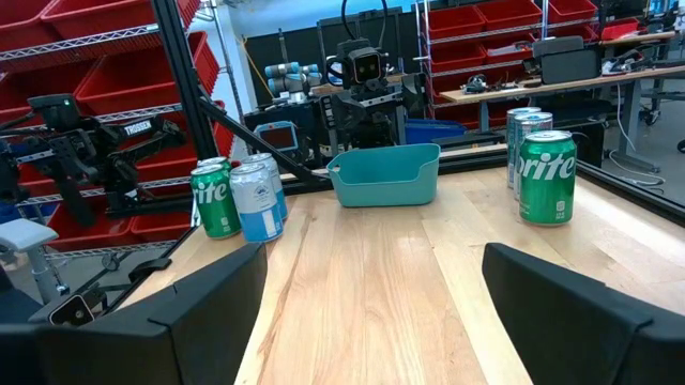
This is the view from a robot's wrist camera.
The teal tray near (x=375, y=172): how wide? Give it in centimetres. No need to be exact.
approximately 19 cm
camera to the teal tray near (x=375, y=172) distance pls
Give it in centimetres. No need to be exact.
approximately 72 cm
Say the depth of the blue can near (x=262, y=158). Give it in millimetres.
approximately 584 mm
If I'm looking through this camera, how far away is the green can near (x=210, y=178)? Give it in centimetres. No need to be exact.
approximately 56 cm
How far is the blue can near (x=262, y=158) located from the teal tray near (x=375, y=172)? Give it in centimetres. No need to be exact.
approximately 24 cm
